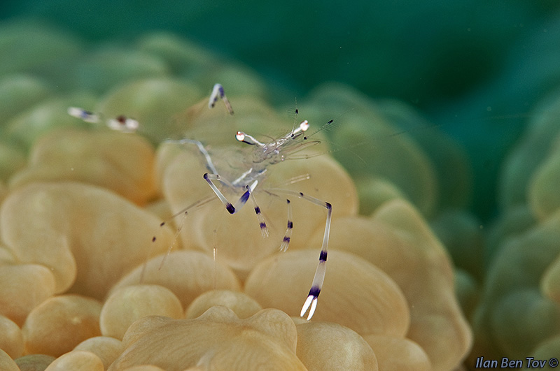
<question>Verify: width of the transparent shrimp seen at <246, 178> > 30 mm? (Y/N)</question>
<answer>N</answer>
